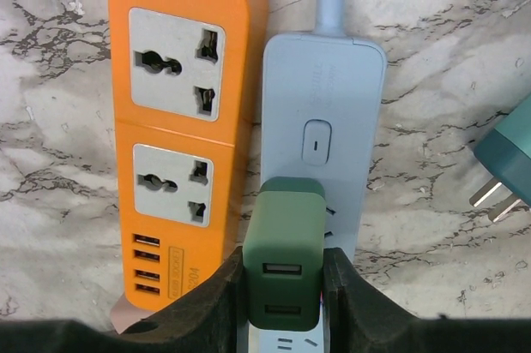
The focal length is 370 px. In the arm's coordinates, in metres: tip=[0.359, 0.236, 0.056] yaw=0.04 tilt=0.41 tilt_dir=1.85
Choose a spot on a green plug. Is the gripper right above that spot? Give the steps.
Green plug: at (284, 236)
Spot straight below the gripper: (289, 253)
Offset right in the picture ≈ 0.002 m
Offset up in the picture ≈ 0.021 m
Picture right, in the arm's axes = (cos(yaw), sin(yaw)) = (cos(0.04), sin(0.04)) = (0.999, 0.040)
Picture up, in the arm's axes = (-sin(yaw), cos(yaw)) = (-0.040, 0.999)
Move = offset right × picture right + offset up × picture up = 0.002 × (0.999, 0.040) + 0.021 × (-0.040, 0.999) = (0.001, 0.021) m
Target = tip + move = (0.359, 0.236) + (0.001, 0.021) = (0.360, 0.257) m
Distance to move = √(0.001² + 0.021²) = 0.021 m
Lined up (within 0.02 m)? 0.021 ≥ 0.02, so no
